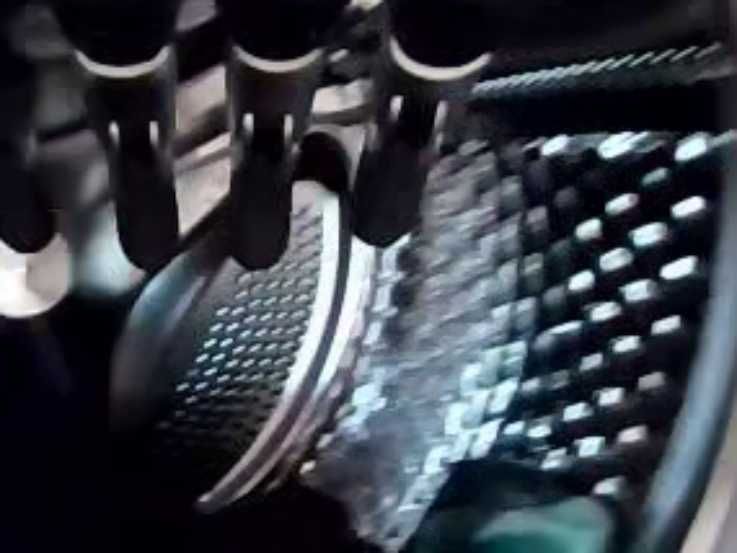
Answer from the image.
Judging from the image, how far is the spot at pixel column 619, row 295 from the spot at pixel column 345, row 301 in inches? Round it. Roughly 8 inches
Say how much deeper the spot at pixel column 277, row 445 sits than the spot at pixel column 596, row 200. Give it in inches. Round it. Roughly 4 inches
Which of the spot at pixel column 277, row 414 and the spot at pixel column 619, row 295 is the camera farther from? The spot at pixel column 277, row 414
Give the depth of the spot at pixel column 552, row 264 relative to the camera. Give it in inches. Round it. Roughly 19 inches
